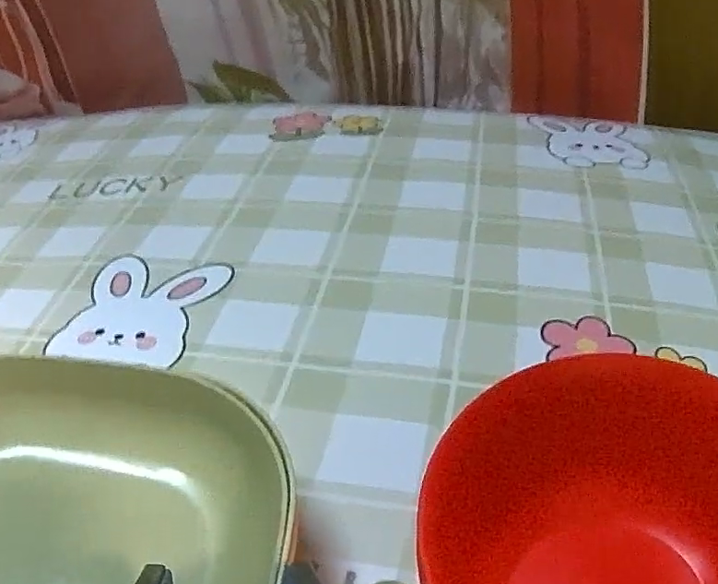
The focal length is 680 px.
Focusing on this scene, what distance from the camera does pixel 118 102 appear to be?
2.025 feet

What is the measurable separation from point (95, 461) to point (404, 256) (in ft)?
0.65

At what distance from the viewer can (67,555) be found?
0.17 m

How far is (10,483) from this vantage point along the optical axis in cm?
18.3

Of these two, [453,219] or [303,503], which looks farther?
[453,219]

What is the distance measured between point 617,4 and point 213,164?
32.8cm

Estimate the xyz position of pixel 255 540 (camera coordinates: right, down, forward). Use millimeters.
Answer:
(-25, 61, 162)

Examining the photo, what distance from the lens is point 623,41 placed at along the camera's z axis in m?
0.49

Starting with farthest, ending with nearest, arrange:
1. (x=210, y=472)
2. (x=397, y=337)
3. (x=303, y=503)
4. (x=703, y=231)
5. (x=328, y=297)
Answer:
(x=703, y=231) → (x=328, y=297) → (x=397, y=337) → (x=303, y=503) → (x=210, y=472)

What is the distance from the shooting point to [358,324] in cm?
30.6

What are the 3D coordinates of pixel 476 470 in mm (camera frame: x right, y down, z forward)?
(33, 48, 184)

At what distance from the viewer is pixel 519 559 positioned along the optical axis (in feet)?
0.63

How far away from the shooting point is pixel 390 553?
8.40 inches

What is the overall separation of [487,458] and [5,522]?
0.463 ft

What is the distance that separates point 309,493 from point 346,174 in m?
0.23

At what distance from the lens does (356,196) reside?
15.62 inches

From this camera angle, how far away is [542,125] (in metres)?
0.48

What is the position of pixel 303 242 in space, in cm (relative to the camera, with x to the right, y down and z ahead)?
(-2.9, -2.6, 36.2)

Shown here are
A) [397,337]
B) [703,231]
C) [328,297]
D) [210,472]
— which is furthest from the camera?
[703,231]

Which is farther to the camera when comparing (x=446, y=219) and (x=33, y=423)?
(x=446, y=219)

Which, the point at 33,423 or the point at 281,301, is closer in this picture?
the point at 33,423

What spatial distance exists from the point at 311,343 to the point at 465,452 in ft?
0.42

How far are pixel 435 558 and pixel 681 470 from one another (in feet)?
0.29
